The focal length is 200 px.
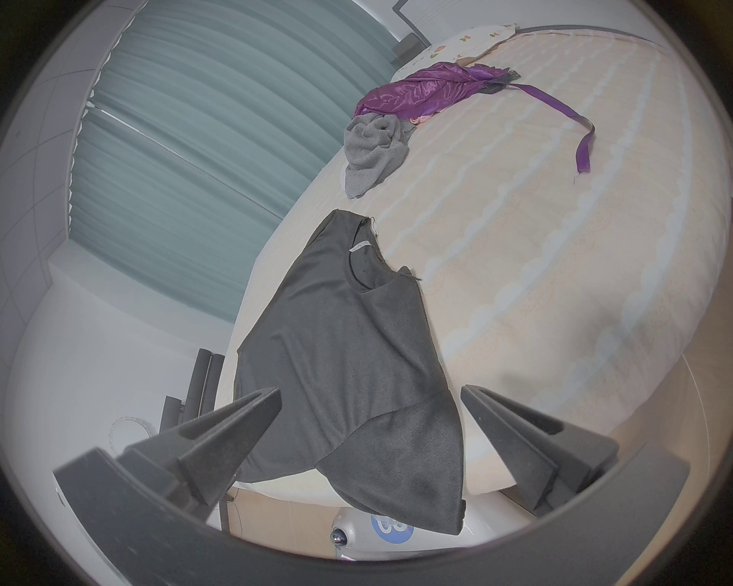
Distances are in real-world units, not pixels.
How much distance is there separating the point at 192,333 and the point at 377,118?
108.26 inches

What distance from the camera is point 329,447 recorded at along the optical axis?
179 millimetres

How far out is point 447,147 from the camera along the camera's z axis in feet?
0.874

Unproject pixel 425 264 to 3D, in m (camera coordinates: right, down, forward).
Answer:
(0.064, -0.030, 0.208)

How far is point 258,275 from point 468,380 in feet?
3.625

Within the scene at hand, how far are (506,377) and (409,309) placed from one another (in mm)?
100

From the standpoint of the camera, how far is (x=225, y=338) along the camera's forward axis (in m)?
2.184

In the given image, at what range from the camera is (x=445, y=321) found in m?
0.165

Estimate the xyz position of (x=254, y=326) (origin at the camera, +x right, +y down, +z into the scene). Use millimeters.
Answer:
(-366, 108, 588)

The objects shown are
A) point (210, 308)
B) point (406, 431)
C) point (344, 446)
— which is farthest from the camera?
point (210, 308)

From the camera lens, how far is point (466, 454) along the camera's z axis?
4.16 inches

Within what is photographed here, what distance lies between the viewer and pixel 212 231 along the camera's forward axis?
58.43 inches

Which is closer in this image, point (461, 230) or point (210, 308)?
point (461, 230)

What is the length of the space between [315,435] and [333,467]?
48mm

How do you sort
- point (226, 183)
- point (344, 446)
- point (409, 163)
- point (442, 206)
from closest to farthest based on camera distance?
point (344, 446)
point (442, 206)
point (409, 163)
point (226, 183)

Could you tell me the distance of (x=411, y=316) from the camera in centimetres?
17.8

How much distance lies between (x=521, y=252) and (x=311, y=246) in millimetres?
410

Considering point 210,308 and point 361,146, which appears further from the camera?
point 210,308

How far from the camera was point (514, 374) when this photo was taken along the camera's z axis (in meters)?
0.109

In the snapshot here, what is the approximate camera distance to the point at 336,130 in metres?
1.202

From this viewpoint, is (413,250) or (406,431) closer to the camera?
(406,431)

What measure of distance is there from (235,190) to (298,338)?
1639mm

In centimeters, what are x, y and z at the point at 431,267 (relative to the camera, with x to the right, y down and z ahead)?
(6.8, -2.6, 20.0)
